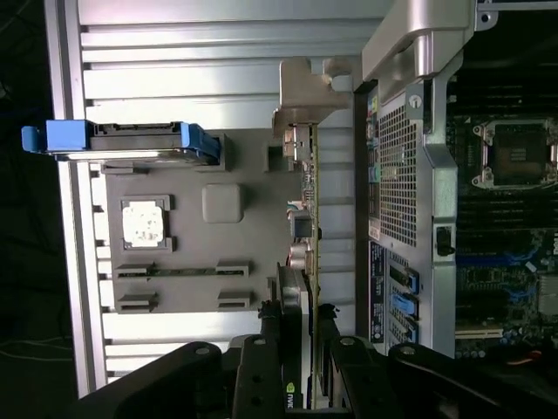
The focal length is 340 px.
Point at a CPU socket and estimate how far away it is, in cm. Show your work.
Location: (520, 150)
Edges: (514, 120), (514, 188)
Size in pixels = 188 − 120 = 68 px
True size ≈ 7.5 cm
Distance = focal length × true size / size in pixels = 340 × 7.5 / 68 = 37.5 cm
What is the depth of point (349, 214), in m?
0.395
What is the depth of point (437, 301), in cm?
23.3
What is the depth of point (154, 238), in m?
0.375
